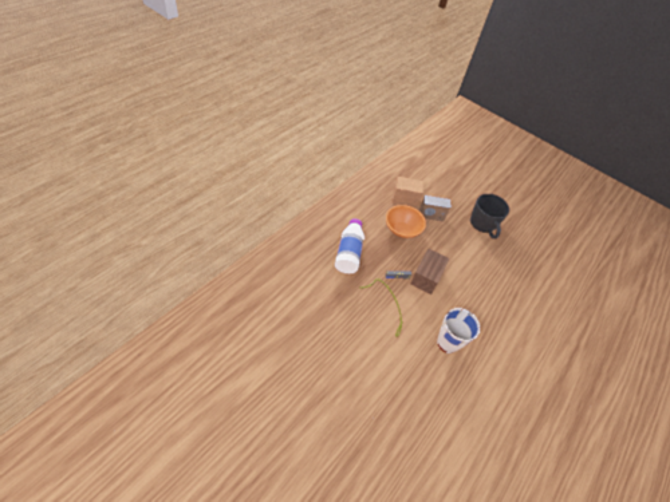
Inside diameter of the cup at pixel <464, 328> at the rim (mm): 64 millimeters
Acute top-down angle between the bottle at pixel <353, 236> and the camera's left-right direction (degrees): 79°
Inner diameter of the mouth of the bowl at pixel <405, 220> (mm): 89 millimeters
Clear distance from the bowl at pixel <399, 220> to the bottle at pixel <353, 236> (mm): 57 millimeters
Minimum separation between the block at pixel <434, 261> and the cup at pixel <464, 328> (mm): 86 millimeters
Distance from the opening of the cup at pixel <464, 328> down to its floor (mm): 82 millimeters
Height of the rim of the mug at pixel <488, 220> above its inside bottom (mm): 59 millimeters
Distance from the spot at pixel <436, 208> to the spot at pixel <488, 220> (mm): 127 millimeters
